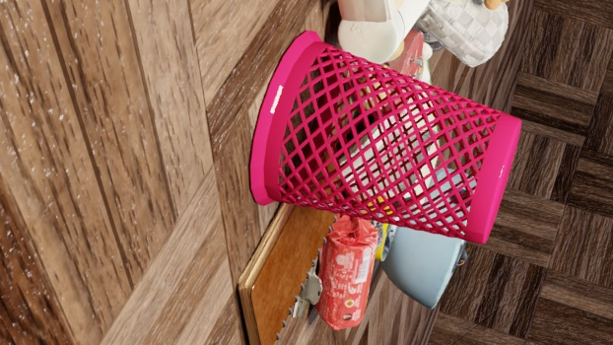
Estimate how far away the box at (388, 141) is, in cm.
121.8
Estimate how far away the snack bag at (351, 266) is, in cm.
124.1
